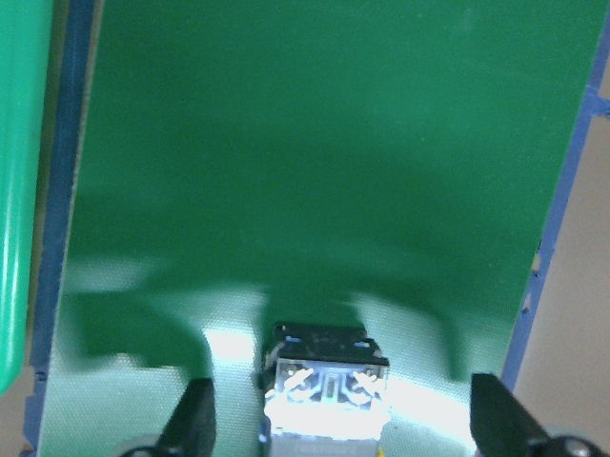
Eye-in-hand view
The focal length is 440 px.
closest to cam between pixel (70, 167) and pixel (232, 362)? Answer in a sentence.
The nearer one is pixel (232, 362).
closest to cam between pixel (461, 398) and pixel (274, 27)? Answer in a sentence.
The nearer one is pixel (274, 27).
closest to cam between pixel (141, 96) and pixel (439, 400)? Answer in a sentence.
The nearer one is pixel (141, 96).
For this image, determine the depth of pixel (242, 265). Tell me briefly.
Maybe 14.1 cm.
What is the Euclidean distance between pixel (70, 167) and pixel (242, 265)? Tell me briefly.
Close to 10.4 cm.
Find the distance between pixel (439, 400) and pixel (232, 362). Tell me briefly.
About 7.5 cm.
